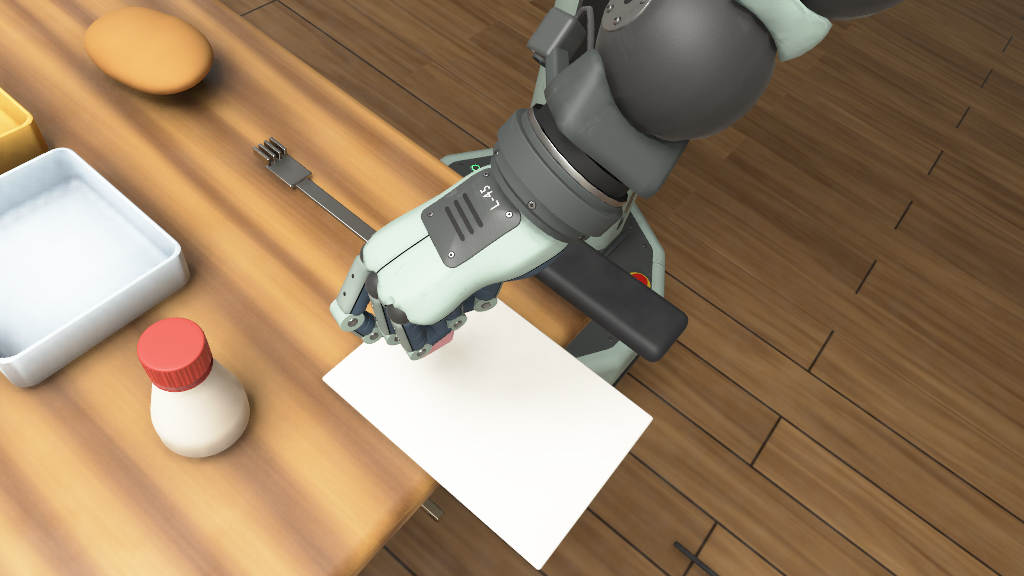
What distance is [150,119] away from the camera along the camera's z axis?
0.557 meters

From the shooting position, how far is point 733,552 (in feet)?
4.060

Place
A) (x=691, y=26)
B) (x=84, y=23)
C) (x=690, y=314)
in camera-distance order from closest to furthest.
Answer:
(x=691, y=26) < (x=84, y=23) < (x=690, y=314)

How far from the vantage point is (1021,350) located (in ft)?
5.319

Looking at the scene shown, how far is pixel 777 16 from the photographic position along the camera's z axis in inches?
9.75

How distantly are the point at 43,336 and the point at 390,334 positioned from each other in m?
0.245

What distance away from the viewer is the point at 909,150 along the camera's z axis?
6.510ft

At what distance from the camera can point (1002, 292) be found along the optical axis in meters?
1.720

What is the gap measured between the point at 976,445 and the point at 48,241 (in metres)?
1.643

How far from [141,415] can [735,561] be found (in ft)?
3.578

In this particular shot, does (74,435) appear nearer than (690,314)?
Yes

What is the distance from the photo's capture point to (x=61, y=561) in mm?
371

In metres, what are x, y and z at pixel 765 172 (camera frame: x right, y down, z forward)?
(0.660, -0.301, 1.830)

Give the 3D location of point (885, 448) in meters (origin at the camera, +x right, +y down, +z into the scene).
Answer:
(0.750, 0.322, 1.411)

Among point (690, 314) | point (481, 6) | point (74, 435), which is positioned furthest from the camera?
point (481, 6)

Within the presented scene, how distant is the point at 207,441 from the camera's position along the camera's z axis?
397mm

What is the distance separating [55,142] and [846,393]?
1.446m

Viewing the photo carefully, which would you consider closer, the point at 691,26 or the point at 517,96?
the point at 691,26

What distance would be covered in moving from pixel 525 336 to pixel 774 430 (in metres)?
1.063

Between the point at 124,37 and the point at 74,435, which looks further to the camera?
the point at 124,37

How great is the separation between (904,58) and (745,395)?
149.0 cm

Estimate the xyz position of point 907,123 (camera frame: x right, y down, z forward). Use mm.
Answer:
(1158, -482, 2057)

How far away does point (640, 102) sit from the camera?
269 millimetres
